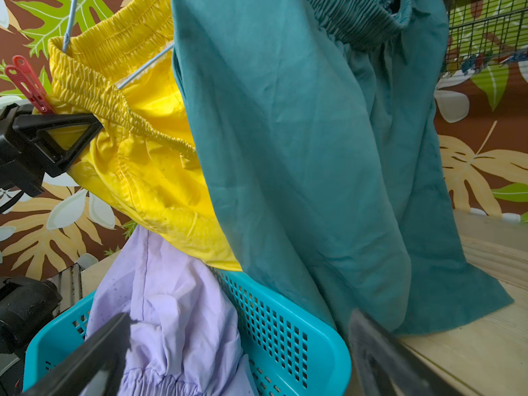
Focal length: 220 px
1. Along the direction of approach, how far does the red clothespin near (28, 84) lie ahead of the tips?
Something like 18.6 cm.
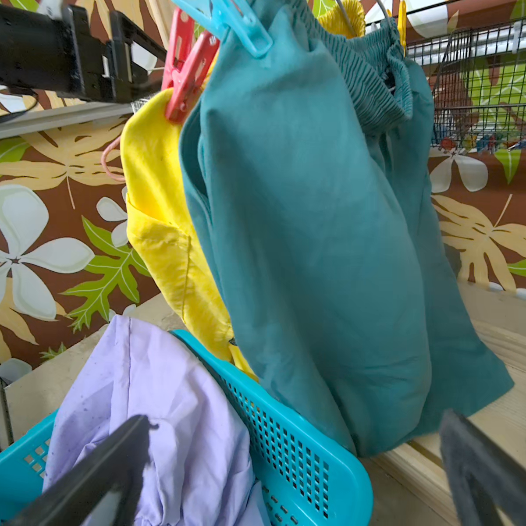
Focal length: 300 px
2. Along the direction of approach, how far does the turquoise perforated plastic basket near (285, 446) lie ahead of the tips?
Something like 13.7 cm.
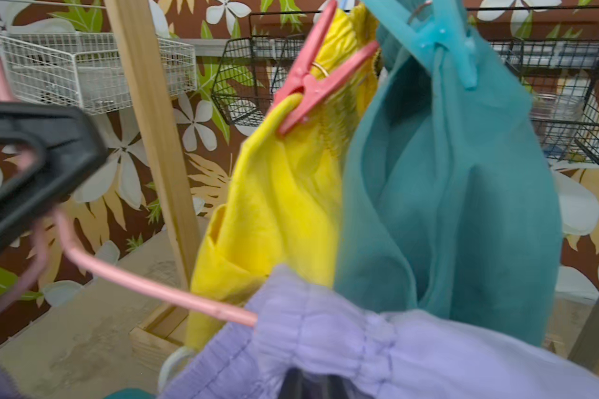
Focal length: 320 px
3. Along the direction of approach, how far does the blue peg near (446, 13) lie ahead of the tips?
Something like 6.1 cm.
